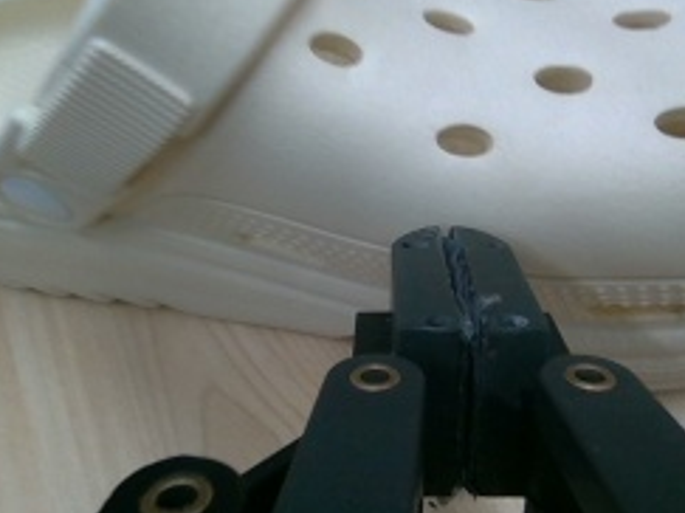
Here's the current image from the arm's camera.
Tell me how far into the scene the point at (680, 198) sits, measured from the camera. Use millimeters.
94 mm
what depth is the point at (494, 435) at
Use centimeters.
7.6 cm
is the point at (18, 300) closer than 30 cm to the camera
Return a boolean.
true
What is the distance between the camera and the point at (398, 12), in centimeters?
10.0 cm
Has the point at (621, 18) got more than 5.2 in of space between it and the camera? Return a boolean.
false
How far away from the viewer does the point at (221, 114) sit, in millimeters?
114 mm
